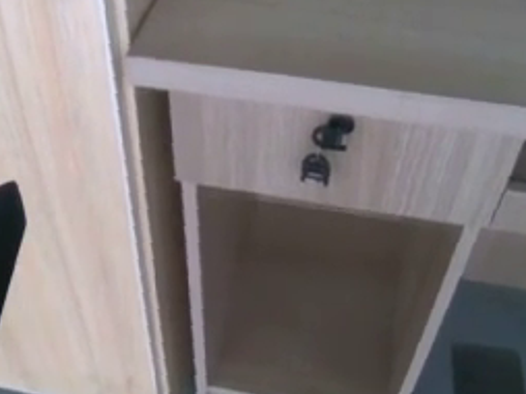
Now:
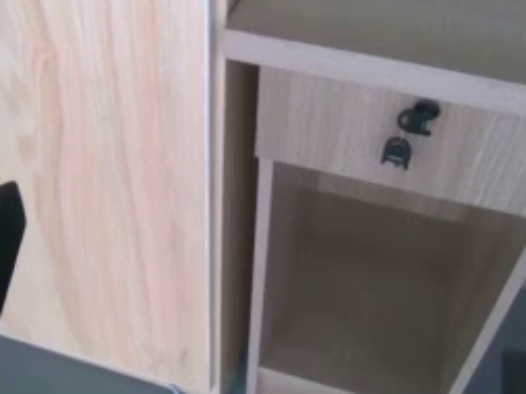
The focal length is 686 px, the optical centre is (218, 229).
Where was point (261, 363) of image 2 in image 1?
[210, 383]
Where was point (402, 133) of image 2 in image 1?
[319, 150]
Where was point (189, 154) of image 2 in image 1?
[108, 183]
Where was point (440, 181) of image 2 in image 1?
[362, 194]
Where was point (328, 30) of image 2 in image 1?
[234, 50]
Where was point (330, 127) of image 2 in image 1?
[247, 147]
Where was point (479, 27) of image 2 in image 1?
[387, 38]
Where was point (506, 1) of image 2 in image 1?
[413, 8]
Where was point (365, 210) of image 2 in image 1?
[306, 216]
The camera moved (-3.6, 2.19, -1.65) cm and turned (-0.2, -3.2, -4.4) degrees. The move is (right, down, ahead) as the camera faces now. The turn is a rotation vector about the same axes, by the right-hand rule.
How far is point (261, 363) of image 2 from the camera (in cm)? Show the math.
In image 1: (210, 383)
Lens distortion: small
With the camera's turn undone = (210, 383) rotated by (0.2, 3.2, 4.4) degrees = (237, 381)
Disparity in x = 237 − 261 = -24 px
Pixels from centre = 237 − 218 = 19 px
Depth = (focal length × move right − pixels from centre × move ahead) ÷ disparity = (686 × (-3.6) − 19 × (-1.65)) ÷ (-24) = (-2469.6 − (-31.35)) ÷ (-24) = -2438.25 ÷ (-24) = 101.6 cm
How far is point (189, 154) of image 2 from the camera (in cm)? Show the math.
In image 1: (108, 183)
Lens distortion: small
With the camera's turn undone = (108, 183) rotated by (0.2, 3.2, 4.4) degrees = (151, 174)
Disparity in x = 151 − 189 = -38 px
Pixels from centre = 151 − 218 = -67 px
Depth = (focal length × move right − pixels from centre × move ahead) ÷ disparity = (686 × (-3.6) − (-67) × (-1.65)) ÷ (-38) = (-2469.6 − 110.55) ÷ (-38) = -2580.15 ÷ (-38) = 67.9 cm
